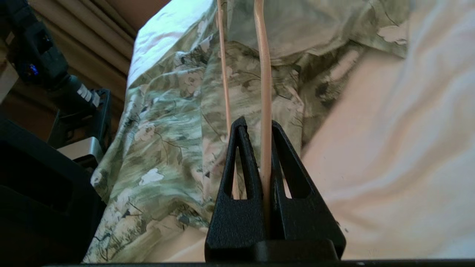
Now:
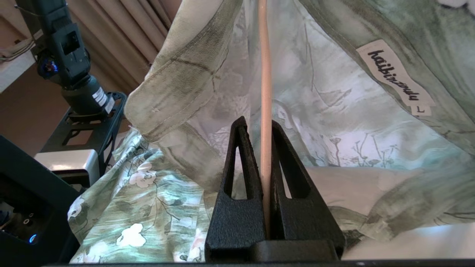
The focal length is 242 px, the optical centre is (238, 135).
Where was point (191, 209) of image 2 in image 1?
[195, 140]
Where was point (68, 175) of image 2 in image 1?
[77, 163]
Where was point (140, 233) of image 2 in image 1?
[157, 172]
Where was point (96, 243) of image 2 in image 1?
[121, 192]
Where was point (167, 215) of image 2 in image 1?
[176, 148]
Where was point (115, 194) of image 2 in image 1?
[125, 154]
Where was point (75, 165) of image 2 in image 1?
[82, 153]
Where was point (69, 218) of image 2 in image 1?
[94, 184]
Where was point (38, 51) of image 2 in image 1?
[14, 55]
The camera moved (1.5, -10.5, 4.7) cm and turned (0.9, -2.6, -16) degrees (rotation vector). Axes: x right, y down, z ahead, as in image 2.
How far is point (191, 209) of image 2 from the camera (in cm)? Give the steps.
In image 1: (195, 140)
Lens distortion: small
Corrected for the turn = (195, 140) rotated by (-0.9, 2.6, 16) degrees = (206, 133)
Parallax in y = 133 - 209 = -76 px
Pixels from centre = 133 - 135 = -2 px
Depth = (focal length * move down - pixels from centre * move ahead) / parallax = (242 * (-10.5) - (-2) * 4.7) / (-76) = (-2541 - (-9.4)) / (-76) = -2531.6 / (-76) = 33.3 cm
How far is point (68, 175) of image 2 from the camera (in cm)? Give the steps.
In image 1: (77, 163)
Lens distortion: small
Corrected for the turn = (77, 163) rotated by (-0.9, 2.6, 16) degrees = (90, 123)
Parallax in y = 123 - 175 = -52 px
Pixels from centre = 123 - 135 = -12 px
Depth = (focal length * move down - pixels from centre * move ahead) / parallax = (242 * (-10.5) - (-12) * 4.7) / (-52) = (-2541 - (-56.4)) / (-52) = -2484.6 / (-52) = 47.8 cm
